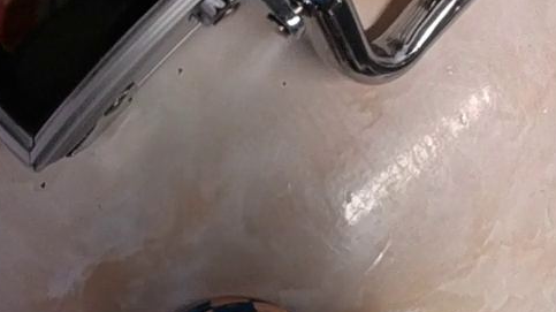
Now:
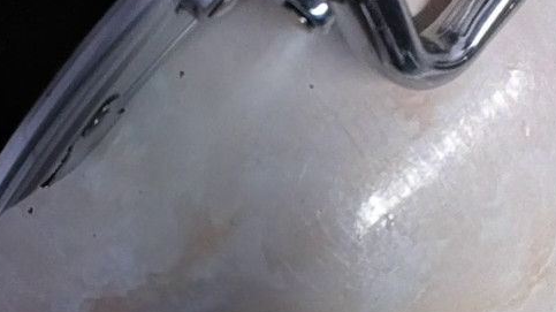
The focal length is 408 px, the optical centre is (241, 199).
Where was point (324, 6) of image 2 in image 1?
[297, 18]
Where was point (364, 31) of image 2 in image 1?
[326, 38]
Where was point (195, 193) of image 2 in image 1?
[187, 170]
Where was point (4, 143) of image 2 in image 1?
[52, 110]
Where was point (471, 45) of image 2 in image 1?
[413, 51]
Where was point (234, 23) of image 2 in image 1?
[223, 31]
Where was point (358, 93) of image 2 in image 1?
[322, 90]
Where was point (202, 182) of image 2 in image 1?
[193, 160]
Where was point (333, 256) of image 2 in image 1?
[302, 224]
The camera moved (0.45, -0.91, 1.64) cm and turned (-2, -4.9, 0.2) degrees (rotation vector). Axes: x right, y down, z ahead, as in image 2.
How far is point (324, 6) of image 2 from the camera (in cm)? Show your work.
Same point in image 1: (297, 18)
Lens distortion: too large to triangulate
Depth ≈ 4.5 cm
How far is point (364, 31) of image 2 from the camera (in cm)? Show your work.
Same point in image 1: (326, 38)
Lens distortion: too large to triangulate
Depth ≈ 5.1 cm
